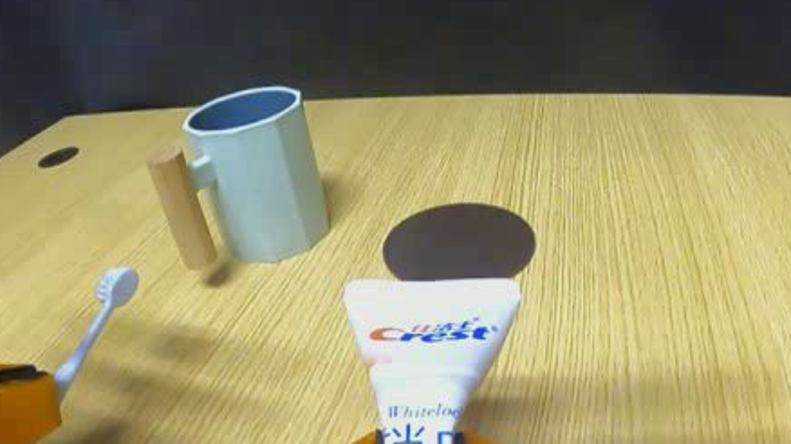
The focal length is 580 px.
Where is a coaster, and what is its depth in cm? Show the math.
Position in the image: (457, 240)
Opposite edges: (383, 243), (535, 238)
Span in pixels = √((535 − 383)² + (243 − 238)²) = 152 px
Real span ≈ 9.1 cm
Depth = focal length × real span ÷ span in pixels = 580 × 9.1 ÷ 152 = 34.7 cm
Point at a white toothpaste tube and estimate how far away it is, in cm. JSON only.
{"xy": [428, 367], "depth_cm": 14.8}
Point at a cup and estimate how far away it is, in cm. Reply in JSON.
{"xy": [257, 174], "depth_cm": 31.4}
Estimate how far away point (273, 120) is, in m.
0.304
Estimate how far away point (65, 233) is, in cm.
40.4
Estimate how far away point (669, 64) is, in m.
0.482
